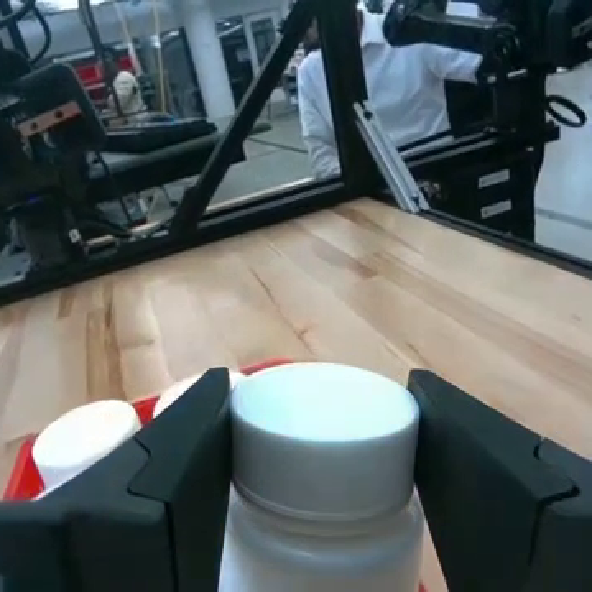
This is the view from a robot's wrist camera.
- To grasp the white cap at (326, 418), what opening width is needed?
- 0.030 meters
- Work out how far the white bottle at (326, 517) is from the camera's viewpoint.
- 0.084 meters
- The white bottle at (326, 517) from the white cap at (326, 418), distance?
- 0.015 meters
